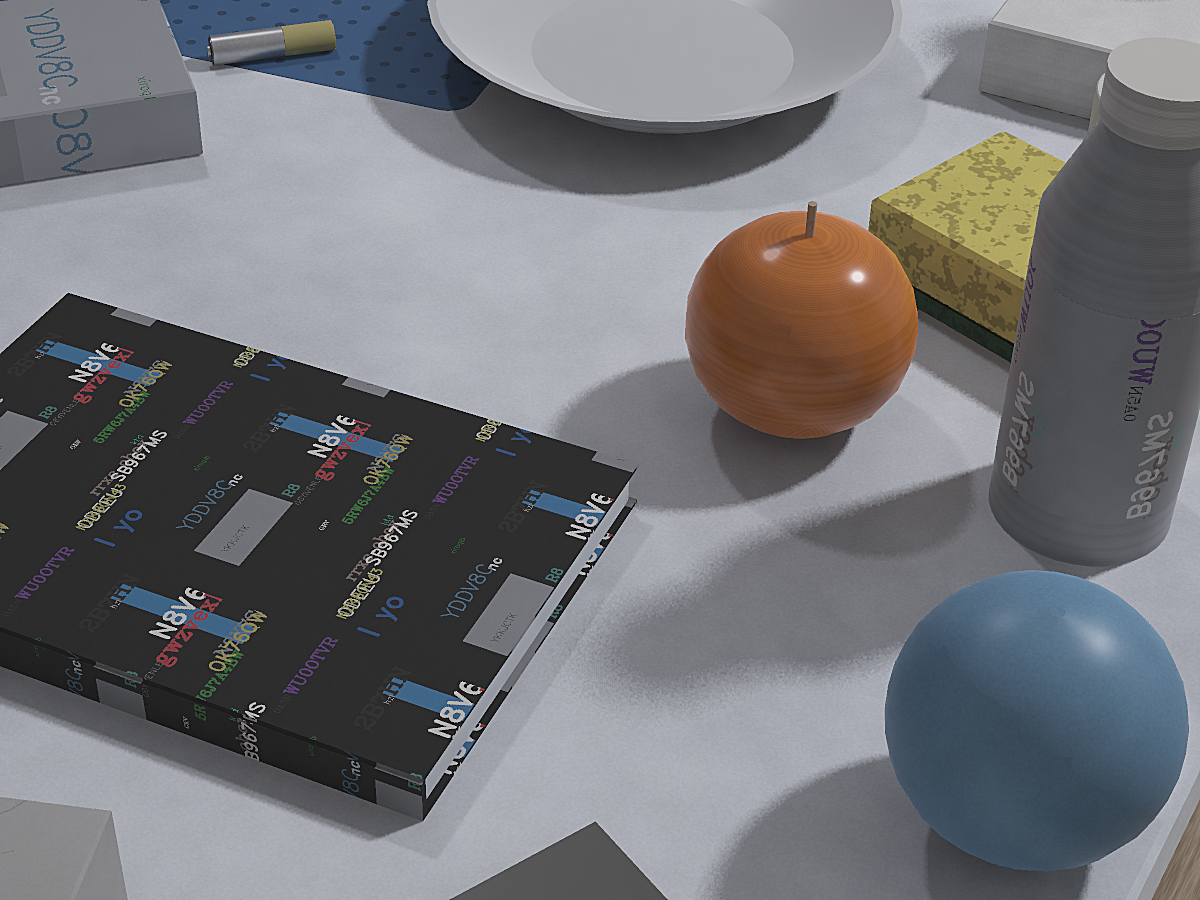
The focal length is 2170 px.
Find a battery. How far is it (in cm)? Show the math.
Location: (271, 42)
Edge pixels: (207, 51), (334, 34)
Size in the image = √((334 - 207)² + (51 - 34)²) = 128 px
True size ≈ 4.5 cm
Distance from the camera = focal length × true size / size in the image = 2170 × 4.5 / 128 = 76.3 cm
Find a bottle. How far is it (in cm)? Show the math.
Location: (1110, 325)
Edge pixels: (1073, 563), (1166, 38)
Size in the image = √((1166 - 1073)² + (563 - 38)²) = 533 px
True size ≈ 14.0 cm
Distance from the camera = focal length × true size / size in the image = 2170 × 14.0 / 533 = 57.0 cm
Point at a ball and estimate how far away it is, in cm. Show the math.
Location: (1036, 720)
Edge pixels: (929, 614), (1144, 829)
Size in the image = √((1144 - 929)² + (829 - 614)²) = 304 px
True size ≈ 6.5 cm
Distance from the camera = focal length × true size / size in the image = 2170 × 6.5 / 304 = 46.4 cm
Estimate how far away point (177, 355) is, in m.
0.617
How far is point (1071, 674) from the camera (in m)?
0.457
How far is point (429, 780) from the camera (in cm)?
50.6
